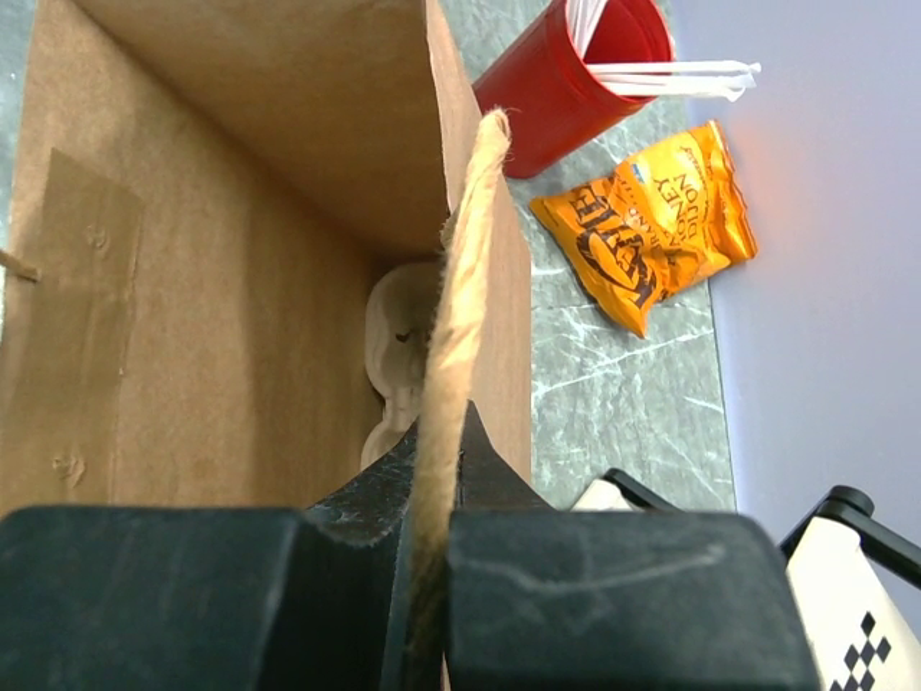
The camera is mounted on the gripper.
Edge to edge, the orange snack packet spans 143 millimetres.
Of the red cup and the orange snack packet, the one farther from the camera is the orange snack packet.
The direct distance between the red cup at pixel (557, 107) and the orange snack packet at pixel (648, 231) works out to 167 millimetres.
